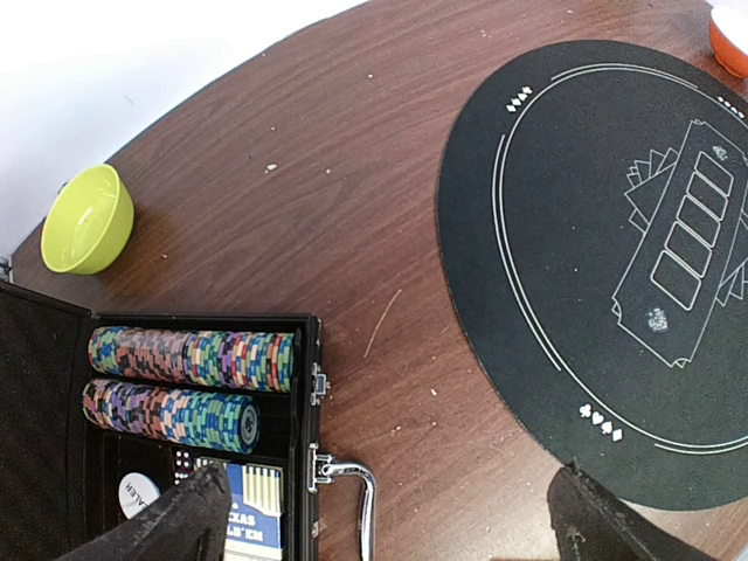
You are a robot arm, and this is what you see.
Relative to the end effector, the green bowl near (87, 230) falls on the left.
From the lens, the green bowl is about 32.3 centimeters away.
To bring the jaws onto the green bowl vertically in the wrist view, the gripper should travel 0.8 centimeters up.
